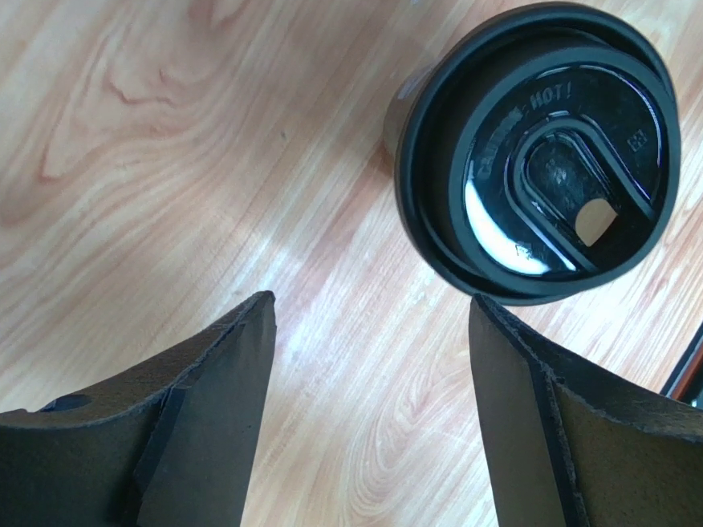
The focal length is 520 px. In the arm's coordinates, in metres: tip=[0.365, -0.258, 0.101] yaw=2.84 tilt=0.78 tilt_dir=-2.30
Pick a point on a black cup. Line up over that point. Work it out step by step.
Black cup: at (532, 128)
Where the gripper would land: (296, 251)
Gap right in the image ≈ 0.039 m
Gap up in the image ≈ 0.051 m
Image right, in the arm's axes = (cos(yaw), sin(yaw)) = (cos(2.84), sin(2.84)) = (-0.955, 0.297)
Image up, in the arm's axes = (-sin(yaw), cos(yaw)) = (-0.297, -0.955)
Move = gap right × image right + gap up × image up = 0.039 × (-0.955, 0.297) + 0.051 × (-0.297, -0.955) = (-0.052, -0.037) m
New position = tip + move = (0.365, -0.258) + (-0.052, -0.037) = (0.313, -0.295) m
Distance to move = √((-0.052)² + (-0.037)²) = 0.064 m
Lined up to begin with (within 0.02 m)? 0.064 ≥ 0.02, so no
